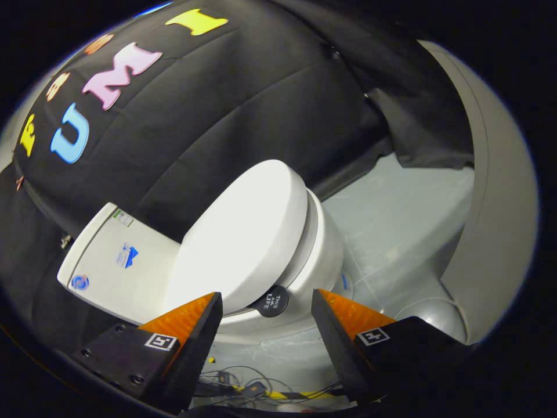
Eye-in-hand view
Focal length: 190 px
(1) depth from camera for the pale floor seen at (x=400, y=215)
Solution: approx. 64.2 cm
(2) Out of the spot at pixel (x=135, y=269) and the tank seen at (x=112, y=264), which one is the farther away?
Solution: the spot at pixel (x=135, y=269)
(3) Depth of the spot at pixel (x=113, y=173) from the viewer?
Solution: approx. 59.1 cm
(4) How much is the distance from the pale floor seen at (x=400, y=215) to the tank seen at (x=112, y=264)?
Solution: approx. 101.3 cm
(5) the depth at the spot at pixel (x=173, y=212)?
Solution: approx. 81.2 cm
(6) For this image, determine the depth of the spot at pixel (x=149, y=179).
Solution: approx. 68.0 cm
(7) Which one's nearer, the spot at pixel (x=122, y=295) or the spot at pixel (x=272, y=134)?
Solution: the spot at pixel (x=122, y=295)
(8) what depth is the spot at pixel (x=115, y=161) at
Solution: approx. 56.3 cm
